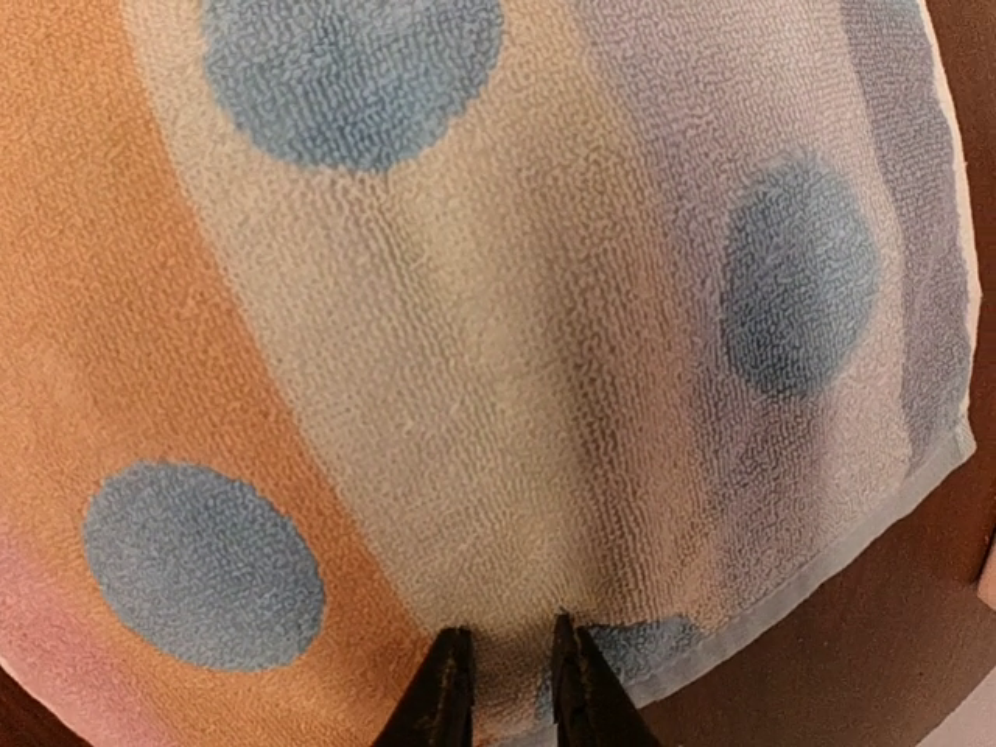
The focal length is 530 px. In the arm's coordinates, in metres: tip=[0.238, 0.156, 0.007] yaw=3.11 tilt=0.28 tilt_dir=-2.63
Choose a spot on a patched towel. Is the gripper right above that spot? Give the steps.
Patched towel: pixel (424, 315)
Spot straight below the gripper: (513, 650)
Error right in the picture ≈ -0.012 m
Error up in the picture ≈ 0.065 m
Picture right, in the arm's axes = (cos(yaw), sin(yaw)) = (cos(3.11), sin(3.11)) = (-1.000, 0.032)
Picture up, in the arm's axes = (-sin(yaw), cos(yaw)) = (-0.032, -1.000)
Move = error right × picture right + error up × picture up = -0.012 × (-1.000, 0.032) + 0.065 × (-0.032, -1.000) = (0.010, -0.065) m
New position = tip + move = (0.238, 0.156) + (0.010, -0.065) = (0.248, 0.091) m
Length of the move = √(0.010² + (-0.065)²) = 0.066 m
Lined up (within 0.02 m)? 0.066 ≥ 0.02, so no
